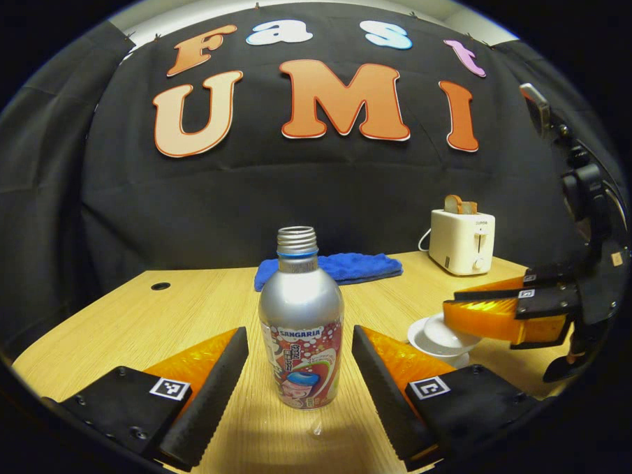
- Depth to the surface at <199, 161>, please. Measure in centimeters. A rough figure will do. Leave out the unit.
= 53
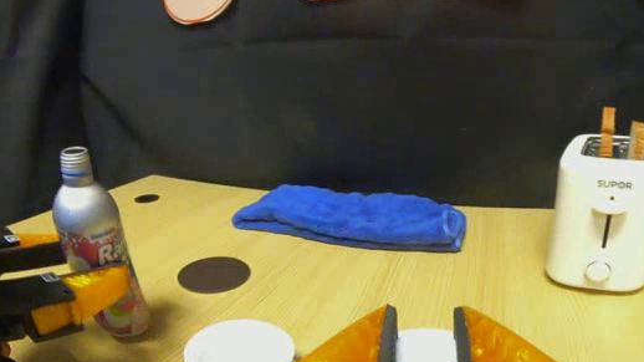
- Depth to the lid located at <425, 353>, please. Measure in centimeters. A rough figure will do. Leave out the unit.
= 12
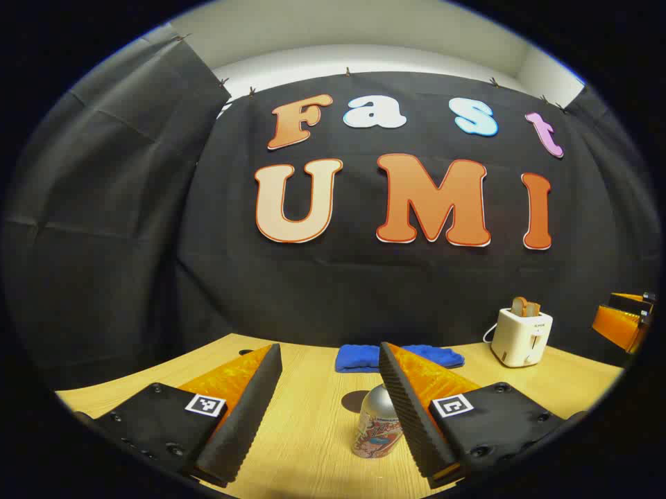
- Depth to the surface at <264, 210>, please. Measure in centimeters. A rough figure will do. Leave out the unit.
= 73
